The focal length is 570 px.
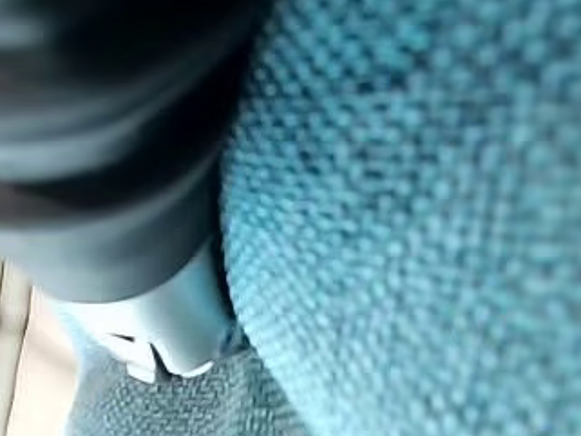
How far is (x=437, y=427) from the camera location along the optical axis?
0.225 feet

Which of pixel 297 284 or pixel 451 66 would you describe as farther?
pixel 297 284

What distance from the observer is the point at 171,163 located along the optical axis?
0.242 ft

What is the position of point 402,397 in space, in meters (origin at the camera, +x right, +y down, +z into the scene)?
(0.014, 0.023, 0.072)

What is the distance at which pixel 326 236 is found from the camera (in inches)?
2.86

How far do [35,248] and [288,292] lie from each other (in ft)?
0.11

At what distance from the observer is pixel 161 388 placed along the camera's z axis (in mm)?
101

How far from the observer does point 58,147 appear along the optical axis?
0.07 m

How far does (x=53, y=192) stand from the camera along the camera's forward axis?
0.07m

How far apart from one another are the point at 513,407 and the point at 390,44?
4.0 cm

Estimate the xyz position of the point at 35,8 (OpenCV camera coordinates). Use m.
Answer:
(-0.024, -0.020, 0.054)

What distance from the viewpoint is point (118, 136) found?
0.07 metres

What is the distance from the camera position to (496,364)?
0.06 m

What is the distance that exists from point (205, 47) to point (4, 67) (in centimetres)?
2.1

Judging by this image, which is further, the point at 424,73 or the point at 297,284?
the point at 297,284

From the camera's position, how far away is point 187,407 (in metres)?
0.10

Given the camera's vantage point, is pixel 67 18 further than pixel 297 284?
No

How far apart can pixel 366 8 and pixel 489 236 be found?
0.03 m

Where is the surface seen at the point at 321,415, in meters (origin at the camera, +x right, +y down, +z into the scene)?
(0.005, 0.030, 0.085)

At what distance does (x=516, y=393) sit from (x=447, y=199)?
22 millimetres
